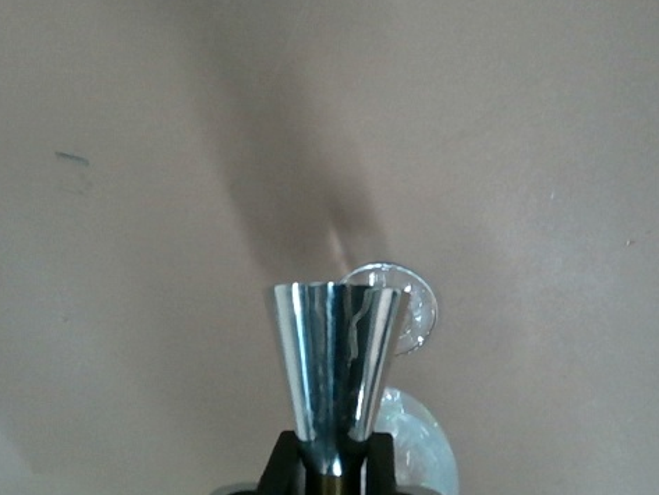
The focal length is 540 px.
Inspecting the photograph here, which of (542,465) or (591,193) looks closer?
(591,193)

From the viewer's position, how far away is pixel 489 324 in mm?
338

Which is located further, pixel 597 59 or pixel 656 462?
pixel 656 462

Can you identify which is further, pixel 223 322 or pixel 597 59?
pixel 223 322

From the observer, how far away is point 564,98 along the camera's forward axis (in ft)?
0.911

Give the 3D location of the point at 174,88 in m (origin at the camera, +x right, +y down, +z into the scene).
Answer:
(-0.084, -0.087, 0.308)

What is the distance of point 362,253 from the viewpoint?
1.089 feet

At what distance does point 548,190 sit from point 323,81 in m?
0.138

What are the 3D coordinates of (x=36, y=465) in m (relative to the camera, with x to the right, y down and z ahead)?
(-0.244, 0.182, 0.455)

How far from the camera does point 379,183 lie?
31.2 cm

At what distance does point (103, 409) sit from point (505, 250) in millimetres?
319

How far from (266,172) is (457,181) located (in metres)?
0.110

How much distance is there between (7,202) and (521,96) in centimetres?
31.5

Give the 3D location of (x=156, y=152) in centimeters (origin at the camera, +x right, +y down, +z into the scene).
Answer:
(-10.0, -5.5, 32.5)

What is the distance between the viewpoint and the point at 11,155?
0.339 metres

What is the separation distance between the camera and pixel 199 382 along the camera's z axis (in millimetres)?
394

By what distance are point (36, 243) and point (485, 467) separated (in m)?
0.350

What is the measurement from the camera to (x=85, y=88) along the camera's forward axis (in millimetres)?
315

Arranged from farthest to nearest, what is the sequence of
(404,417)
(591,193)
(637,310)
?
(404,417), (637,310), (591,193)

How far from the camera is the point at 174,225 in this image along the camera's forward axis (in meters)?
0.343

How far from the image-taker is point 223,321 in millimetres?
368

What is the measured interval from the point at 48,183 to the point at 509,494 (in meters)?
0.389

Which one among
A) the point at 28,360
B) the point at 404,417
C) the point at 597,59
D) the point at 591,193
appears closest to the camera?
the point at 597,59
